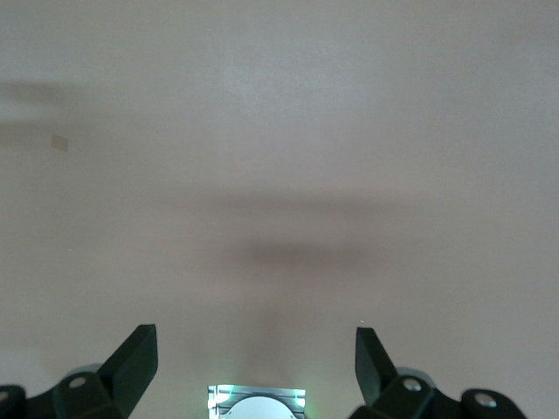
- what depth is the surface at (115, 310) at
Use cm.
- 64.6 cm
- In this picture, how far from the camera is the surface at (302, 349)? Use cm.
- 65.3 cm
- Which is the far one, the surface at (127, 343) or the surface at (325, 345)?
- the surface at (325, 345)
